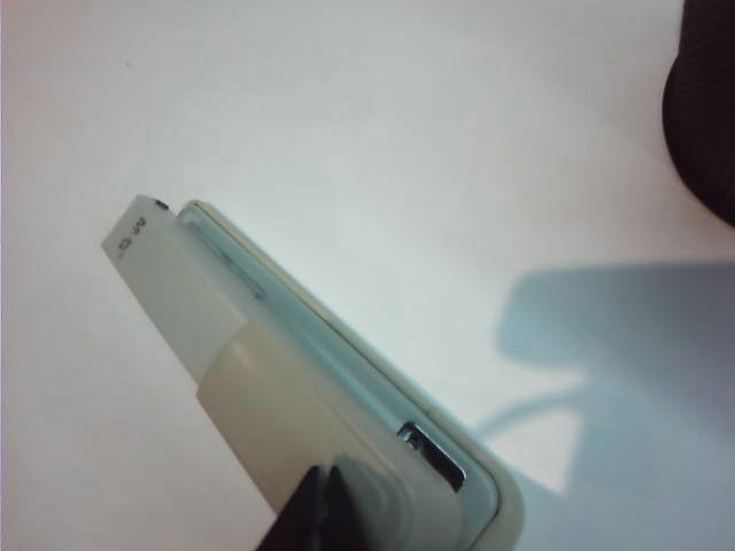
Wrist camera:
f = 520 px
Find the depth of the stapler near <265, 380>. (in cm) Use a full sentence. The distance from the camera to the stapler near <265, 380> is 12.4 centimeters.
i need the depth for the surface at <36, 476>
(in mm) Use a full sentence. The depth of the surface at <36, 476> is 211 millimeters.
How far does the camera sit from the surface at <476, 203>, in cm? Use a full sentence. The camera is separated from the surface at <476, 203> by 16.1 centimeters.
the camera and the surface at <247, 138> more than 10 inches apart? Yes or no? No.
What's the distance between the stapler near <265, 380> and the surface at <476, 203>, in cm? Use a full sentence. Between the stapler near <265, 380> and the surface at <476, 203>, the distance is 8.2 centimeters.
